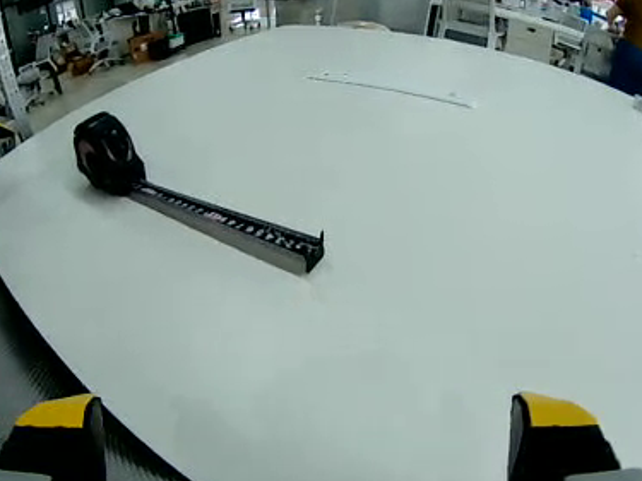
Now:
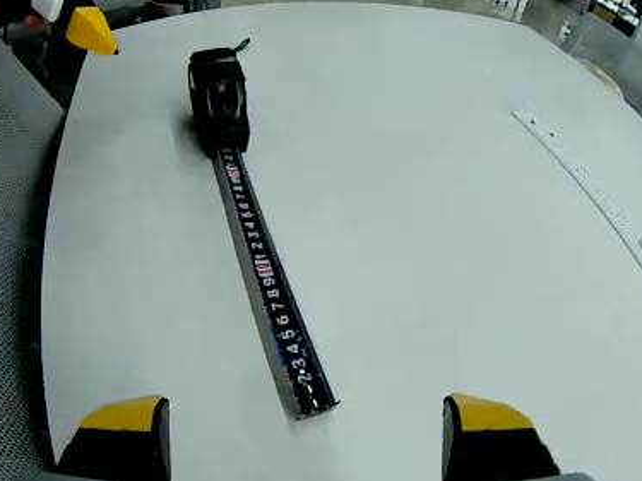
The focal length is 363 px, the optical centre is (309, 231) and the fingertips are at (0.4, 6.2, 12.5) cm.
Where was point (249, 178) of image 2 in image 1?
[163, 189]
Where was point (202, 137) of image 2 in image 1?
[108, 187]
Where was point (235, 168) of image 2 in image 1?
[149, 189]
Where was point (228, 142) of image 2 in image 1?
[132, 176]
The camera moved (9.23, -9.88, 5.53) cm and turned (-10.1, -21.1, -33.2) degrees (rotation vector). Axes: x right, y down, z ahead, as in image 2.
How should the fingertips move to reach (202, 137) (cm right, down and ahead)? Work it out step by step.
Match in image 1: (108, 187)
Lens distortion: too large to triangulate
Estimated depth: about 31.4 cm
Right of the camera: about -9.8 cm
Down from the camera: about -8.6 cm
Offset = (right, down, depth) - fingertips = (-9.8, -8.6, 31.4) - (0.4, 6.2, 12.5) = (-10.2, -14.8, 18.9) cm
Would the fingertips close on that exact spot? no
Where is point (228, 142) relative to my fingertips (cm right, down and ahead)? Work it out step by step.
Match in image 1: (132, 176)
Lens distortion: too large to triangulate
Estimated depth: about 30.9 cm
Right of the camera: about -7.2 cm
Down from the camera: about -7.8 cm
Offset = (right, down, depth) - fingertips = (-7.2, -7.8, 30.9) - (0.4, 6.2, 12.5) = (-7.6, -14.0, 18.4) cm
Would the fingertips close on that exact spot? no
